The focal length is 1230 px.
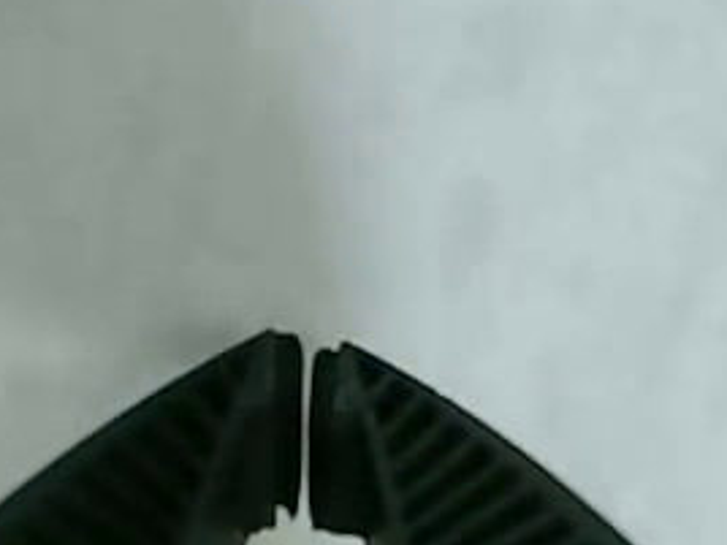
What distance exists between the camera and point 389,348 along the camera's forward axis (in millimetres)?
138

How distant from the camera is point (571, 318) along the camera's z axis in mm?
138

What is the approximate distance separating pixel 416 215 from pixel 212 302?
0.024 m

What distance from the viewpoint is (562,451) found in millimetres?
144

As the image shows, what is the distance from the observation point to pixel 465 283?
13.6cm

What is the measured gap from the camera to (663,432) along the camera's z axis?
5.62 inches

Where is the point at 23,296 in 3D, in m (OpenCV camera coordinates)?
(-0.037, 0.003, 0.133)

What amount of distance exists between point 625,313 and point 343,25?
0.045m

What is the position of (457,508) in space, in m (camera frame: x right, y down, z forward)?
(0.008, 0.019, 0.103)

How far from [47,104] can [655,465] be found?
3.12 inches

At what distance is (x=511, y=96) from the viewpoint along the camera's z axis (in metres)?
0.129

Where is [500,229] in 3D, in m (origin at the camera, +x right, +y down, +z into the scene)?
(0.015, -0.005, 0.134)

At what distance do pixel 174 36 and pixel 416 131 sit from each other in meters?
0.027

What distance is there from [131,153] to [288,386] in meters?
0.030

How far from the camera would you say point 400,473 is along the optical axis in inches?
4.26

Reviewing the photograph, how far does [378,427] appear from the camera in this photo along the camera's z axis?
11.5 cm

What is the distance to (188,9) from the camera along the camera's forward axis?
0.408 ft
